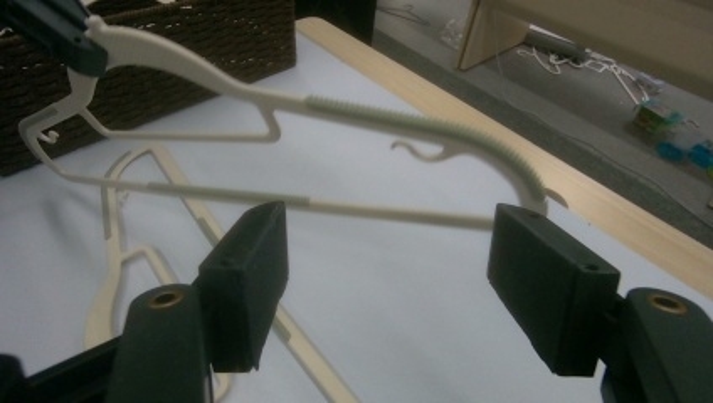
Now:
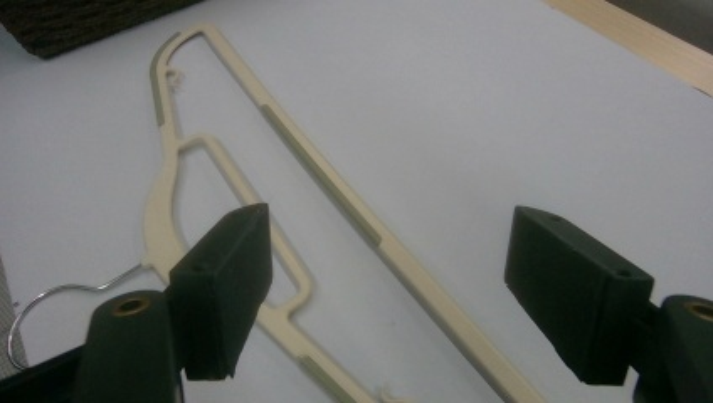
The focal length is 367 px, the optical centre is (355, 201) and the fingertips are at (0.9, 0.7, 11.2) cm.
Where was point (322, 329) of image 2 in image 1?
out of view
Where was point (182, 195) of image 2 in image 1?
[122, 302]
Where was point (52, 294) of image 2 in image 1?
out of view
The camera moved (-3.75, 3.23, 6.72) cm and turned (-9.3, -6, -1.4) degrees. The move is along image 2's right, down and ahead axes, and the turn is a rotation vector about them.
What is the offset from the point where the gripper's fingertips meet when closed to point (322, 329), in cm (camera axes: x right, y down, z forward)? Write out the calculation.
In image 1: out of view, so can't triangulate
Estimated depth ≈ 20.3 cm
Right of the camera = (x − centre x) × depth ÷ focal length = (322 − 355) × 20.3 ÷ 367 = -1.8 cm
Down from the camera = (y − centre y) × depth ÷ focal length = (329 − 201) × 20.3 ÷ 367 = 7.1 cm
Offset = (right, down, depth) − fingertips = (-1.8, 7.1, 20.3) − (0.9, 0.7, 11.2) = (-2.7, 6.4, 9.1) cm
Would closing now pinch that exact spot? no
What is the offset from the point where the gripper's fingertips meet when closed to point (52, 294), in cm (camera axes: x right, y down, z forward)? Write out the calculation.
In image 1: out of view, so can't triangulate
Estimated depth ≈ 21.4 cm
Right of the camera ≈ -17.9 cm
Down from the camera ≈ 5.5 cm
Offset = (right, down, depth) − fingertips = (-17.9, 5.5, 21.4) − (0.9, 0.7, 11.2) = (-18.8, 4.8, 10.2) cm
Would closing now pinch that exact spot? no
